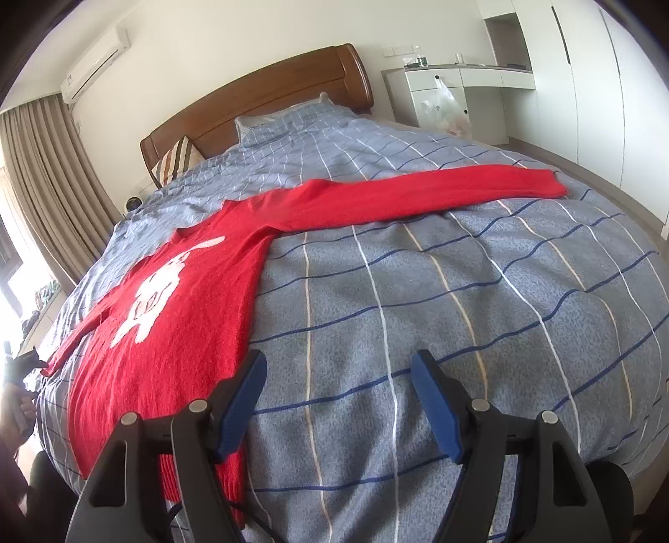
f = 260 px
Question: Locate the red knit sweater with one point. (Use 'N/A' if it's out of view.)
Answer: <188, 309>

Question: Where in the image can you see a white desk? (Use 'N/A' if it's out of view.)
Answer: <452, 84>

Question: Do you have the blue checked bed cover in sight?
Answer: yep

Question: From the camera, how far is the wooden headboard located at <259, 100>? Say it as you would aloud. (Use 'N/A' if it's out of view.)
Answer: one hundred thirty-eight centimetres

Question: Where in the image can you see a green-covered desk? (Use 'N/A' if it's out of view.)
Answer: N/A

